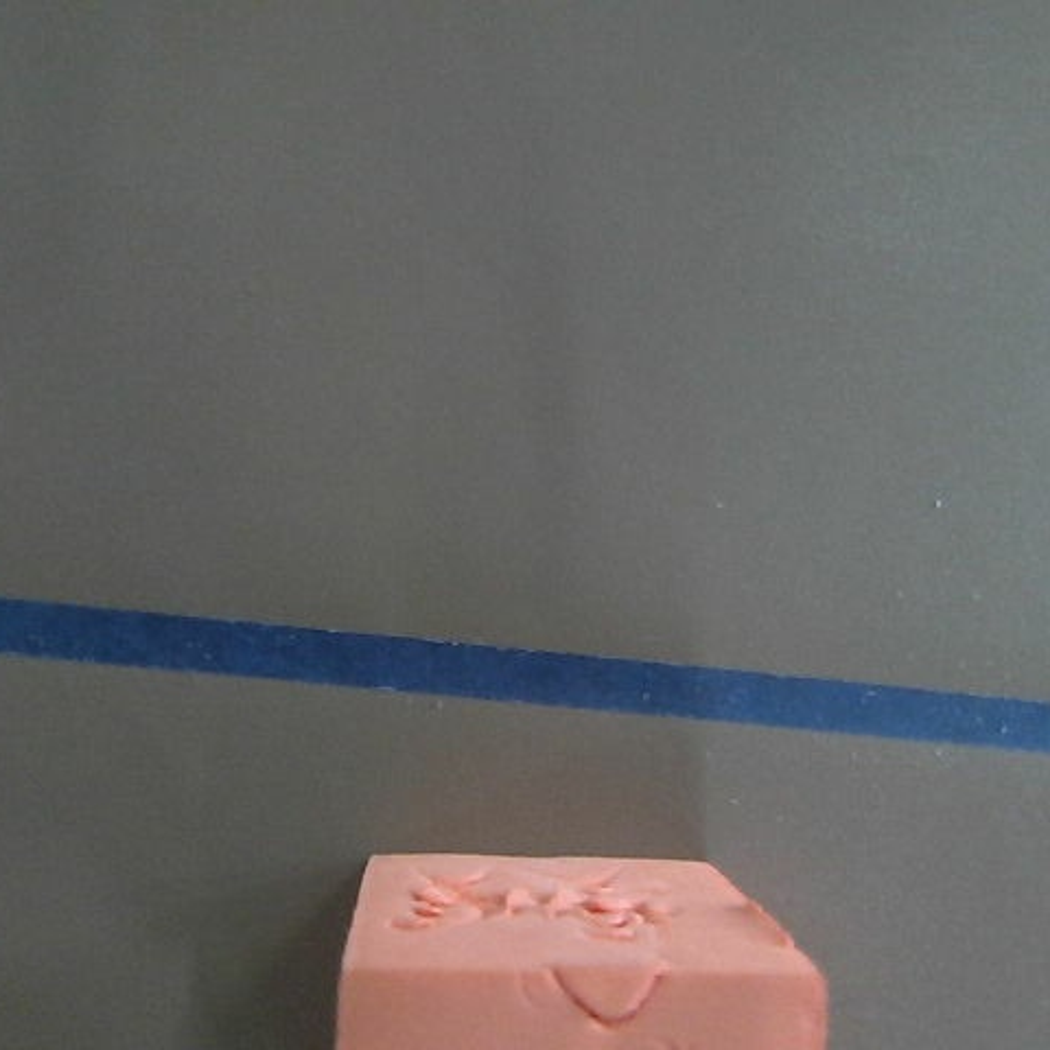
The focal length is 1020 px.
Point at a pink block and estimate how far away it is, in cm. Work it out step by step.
Position in the image: (475, 952)
Endpoints: (346, 952), (801, 952)
Apparent span = 801 − 346 = 455 px
True span ≈ 6.2 cm
Depth = focal length × true span ÷ apparent span = 1020 × 6.2 ÷ 455 = 13.9 cm
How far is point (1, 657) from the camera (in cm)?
17.6
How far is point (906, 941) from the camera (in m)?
0.19
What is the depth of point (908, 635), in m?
0.19
